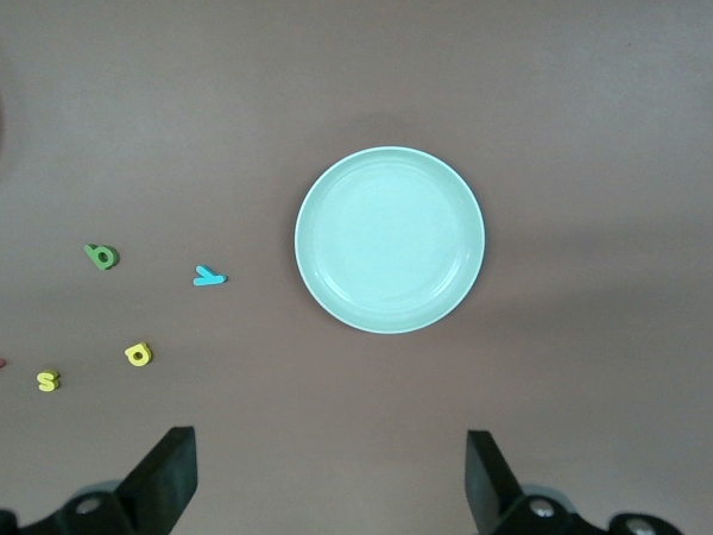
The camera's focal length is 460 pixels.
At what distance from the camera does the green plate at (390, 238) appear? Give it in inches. 19.7 in
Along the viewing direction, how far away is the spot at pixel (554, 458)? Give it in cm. 56.0 cm
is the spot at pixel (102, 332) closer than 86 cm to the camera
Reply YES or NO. YES
